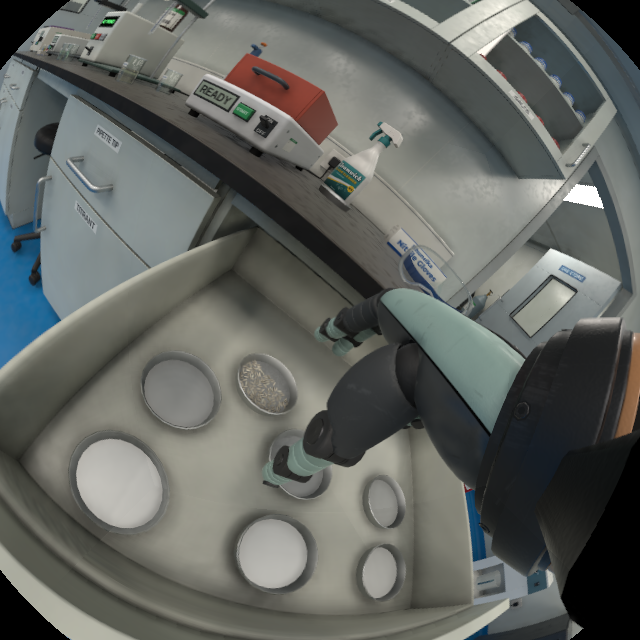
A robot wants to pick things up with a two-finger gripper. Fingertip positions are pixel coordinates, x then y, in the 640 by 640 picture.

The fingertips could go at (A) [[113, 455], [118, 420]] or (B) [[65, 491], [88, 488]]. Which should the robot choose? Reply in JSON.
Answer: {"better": "A", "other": "blocked"}

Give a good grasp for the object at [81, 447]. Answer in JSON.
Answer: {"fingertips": [[145, 474], [172, 464]]}

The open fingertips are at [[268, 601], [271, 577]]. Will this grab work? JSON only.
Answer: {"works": false, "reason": "blocked"}

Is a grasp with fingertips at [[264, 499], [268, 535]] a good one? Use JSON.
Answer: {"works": true}

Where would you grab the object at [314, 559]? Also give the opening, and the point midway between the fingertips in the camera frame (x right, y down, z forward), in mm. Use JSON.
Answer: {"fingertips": [[289, 560], [323, 569]], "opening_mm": 46, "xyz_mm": [-13, 254, 162]}

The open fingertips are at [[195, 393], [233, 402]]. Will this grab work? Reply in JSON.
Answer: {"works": true}

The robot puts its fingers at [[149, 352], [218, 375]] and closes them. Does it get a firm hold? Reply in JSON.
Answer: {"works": false, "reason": "blocked"}

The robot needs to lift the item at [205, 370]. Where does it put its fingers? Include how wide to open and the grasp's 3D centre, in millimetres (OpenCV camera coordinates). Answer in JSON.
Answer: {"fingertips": [[201, 404], [225, 417]], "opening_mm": 29, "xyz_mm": [-114, 98, 233]}

